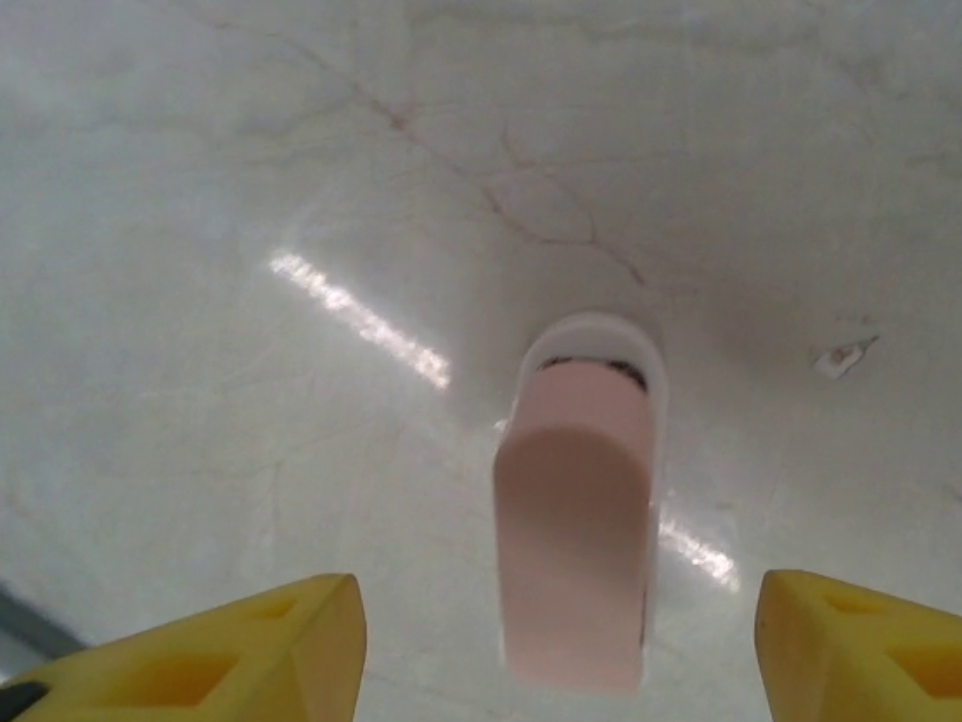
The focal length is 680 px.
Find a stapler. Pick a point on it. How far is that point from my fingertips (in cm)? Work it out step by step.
Where the fingertips would meet: pixel (556, 608), depth ≈ 9.3 cm
Stapler: pixel (575, 541), depth ≈ 9.3 cm
Ahead = object depth - fingertip depth = 9.3 - 9.3 = 0.0 cm
Right of the fingertips ≈ 0.3 cm
Down from the fingertips ≈ -0.9 cm
Straight-line distance = √(ahead² + right² + down²) = √(0.0² + 0.3² + (-0.9)²) = 0.9 cm
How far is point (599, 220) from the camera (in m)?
0.120
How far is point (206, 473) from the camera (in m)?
0.148
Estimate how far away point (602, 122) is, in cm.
11.5
